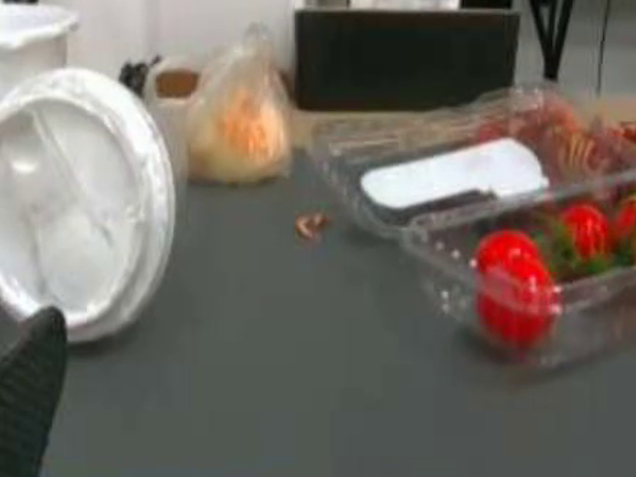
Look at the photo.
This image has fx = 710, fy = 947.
Operator: The point at (x=107, y=55) and the point at (x=591, y=421): which is further from the camera?
A. the point at (x=591, y=421)
B. the point at (x=107, y=55)
Robot: B
Operator: please estimate depth for the point at (x=315, y=97)
A. 0.34 meters
B. 3.43 meters
C. 1.59 meters
D. 0.74 meters
Robot: D
Operator: Estimate depth: the point at (x=500, y=72).
A. 0.74 meters
B. 0.51 meters
Robot: A
Operator: Checking: how far is the point at (x=109, y=239) from my camera right now?
A. 0.03 meters
B. 0.29 meters
C. 0.14 meters
D. 0.07 meters
Robot: B
Operator: distance from camera to the point at (x=148, y=453)?
A. 0.11 meters
B. 0.55 meters
C. 0.25 meters
D. 1.20 meters
Robot: C
Operator: Quick sanity check: the point at (x=435, y=388) more than 0.7 meters out from the camera?
A. No
B. Yes
Robot: A
